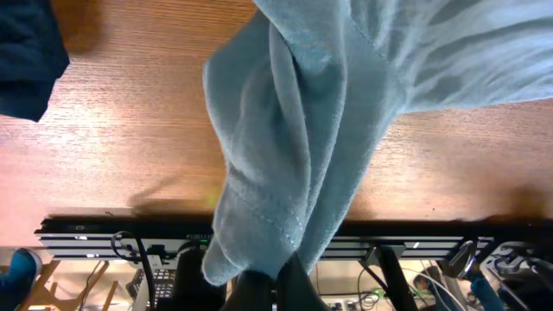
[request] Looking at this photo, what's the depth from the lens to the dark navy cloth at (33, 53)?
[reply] around 17.7 cm
